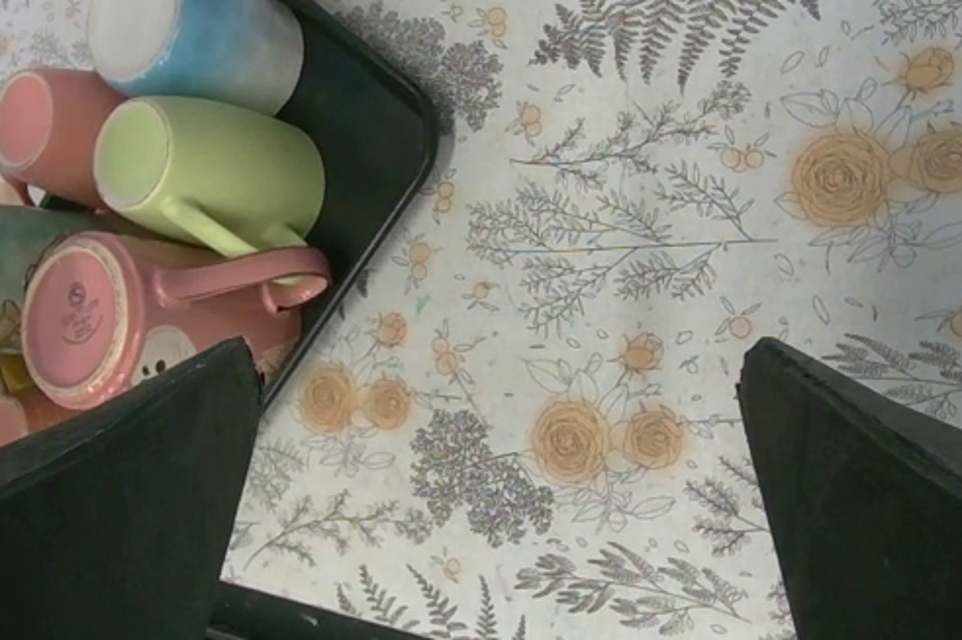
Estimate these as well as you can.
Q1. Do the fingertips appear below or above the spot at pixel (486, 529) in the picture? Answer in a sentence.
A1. In the picture, the fingertips are above the spot at pixel (486, 529).

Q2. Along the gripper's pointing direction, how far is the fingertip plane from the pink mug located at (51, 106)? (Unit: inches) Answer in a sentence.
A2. Along the gripper's pointing direction, the pink mug located at (51, 106) lies ahead of the fingertips by 10.5 in.

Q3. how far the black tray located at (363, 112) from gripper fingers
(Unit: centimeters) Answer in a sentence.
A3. The distance separating the black tray located at (363, 112) from the fingertips is 35.6 cm.

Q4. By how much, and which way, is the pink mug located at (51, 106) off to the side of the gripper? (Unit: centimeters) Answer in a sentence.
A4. To be in line with the pink mug located at (51, 106), the fingertips should slide 23.9 cm to the left.

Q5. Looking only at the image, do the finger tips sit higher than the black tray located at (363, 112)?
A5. No.

